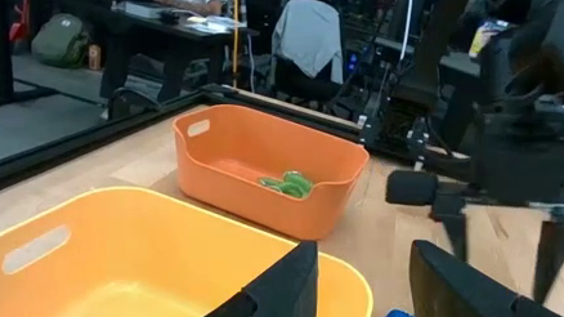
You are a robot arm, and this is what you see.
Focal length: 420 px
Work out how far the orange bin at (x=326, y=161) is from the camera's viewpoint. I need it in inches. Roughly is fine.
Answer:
about 21 inches
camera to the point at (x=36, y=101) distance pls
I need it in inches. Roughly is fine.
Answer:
about 121 inches
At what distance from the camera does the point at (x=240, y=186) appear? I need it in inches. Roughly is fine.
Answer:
about 17 inches
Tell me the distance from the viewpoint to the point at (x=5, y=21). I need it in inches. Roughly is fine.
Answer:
about 108 inches
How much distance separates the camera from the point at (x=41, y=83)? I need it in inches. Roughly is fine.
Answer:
about 129 inches
